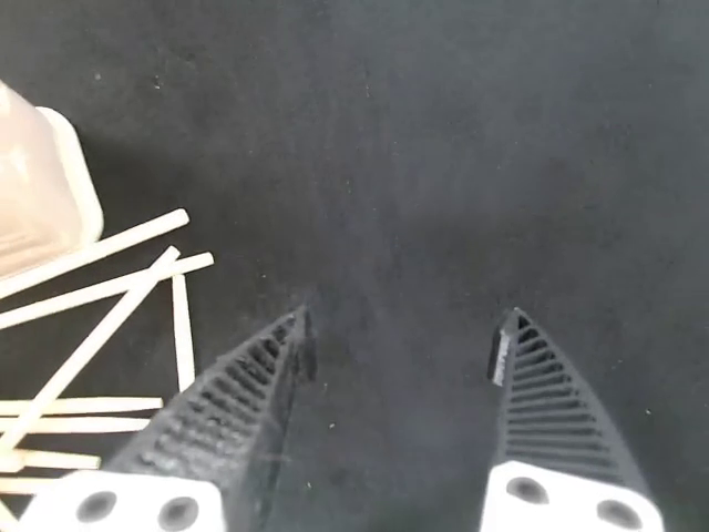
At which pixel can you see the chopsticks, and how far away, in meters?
(104, 290), 0.211 meters

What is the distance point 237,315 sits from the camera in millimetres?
206

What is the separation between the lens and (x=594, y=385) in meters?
0.192

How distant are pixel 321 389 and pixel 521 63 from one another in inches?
6.31

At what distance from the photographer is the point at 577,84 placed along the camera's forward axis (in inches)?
8.38

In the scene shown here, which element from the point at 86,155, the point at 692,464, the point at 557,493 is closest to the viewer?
the point at 557,493

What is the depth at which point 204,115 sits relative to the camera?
22.3 centimetres

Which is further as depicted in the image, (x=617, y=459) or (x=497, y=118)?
(x=497, y=118)

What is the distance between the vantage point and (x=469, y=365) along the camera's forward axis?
0.196 metres

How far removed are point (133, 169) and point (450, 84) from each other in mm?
142

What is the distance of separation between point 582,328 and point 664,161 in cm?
7.7

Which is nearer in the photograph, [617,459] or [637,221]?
[617,459]

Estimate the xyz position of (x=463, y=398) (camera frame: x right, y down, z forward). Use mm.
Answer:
(44, 54, 194)

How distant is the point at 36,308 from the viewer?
210 millimetres

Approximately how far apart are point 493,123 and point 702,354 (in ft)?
0.395

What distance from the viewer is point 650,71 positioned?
0.211 metres

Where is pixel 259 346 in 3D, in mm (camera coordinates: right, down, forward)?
(-21, 20, 118)

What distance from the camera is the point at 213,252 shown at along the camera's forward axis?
0.212m
